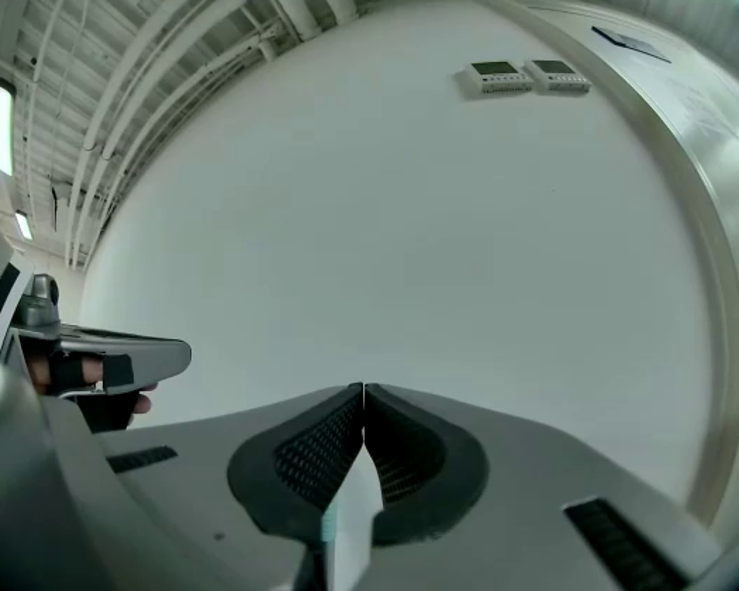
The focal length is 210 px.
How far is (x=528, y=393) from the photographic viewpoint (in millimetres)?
151

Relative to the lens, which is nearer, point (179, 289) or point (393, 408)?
point (393, 408)

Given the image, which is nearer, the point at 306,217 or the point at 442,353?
the point at 442,353

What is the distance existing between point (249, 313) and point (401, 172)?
0.260 metres

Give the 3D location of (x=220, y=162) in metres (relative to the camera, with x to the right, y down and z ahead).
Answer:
(-0.370, -0.323, 0.397)

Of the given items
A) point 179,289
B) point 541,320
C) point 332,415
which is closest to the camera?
point 332,415

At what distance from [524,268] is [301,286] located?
0.752ft

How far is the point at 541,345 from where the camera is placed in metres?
0.155

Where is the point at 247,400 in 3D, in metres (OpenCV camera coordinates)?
(-0.153, 0.136, 0.235)

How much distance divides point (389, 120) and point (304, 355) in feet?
1.096

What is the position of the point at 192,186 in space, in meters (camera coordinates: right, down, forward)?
(-0.487, -0.290, 0.431)

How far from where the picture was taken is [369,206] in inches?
9.03

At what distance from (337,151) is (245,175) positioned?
0.205 meters

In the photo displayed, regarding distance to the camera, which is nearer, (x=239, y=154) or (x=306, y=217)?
(x=306, y=217)

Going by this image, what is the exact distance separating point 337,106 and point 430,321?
15.49 inches

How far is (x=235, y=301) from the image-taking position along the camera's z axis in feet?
0.878

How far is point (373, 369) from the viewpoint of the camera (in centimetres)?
19.5

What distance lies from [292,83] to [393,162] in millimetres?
490

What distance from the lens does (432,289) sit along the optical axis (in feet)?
0.630

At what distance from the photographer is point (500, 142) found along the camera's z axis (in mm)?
194

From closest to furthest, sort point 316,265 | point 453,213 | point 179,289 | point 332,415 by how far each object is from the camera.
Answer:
point 332,415, point 453,213, point 316,265, point 179,289

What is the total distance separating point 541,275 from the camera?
164mm

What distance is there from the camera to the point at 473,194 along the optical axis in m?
0.195
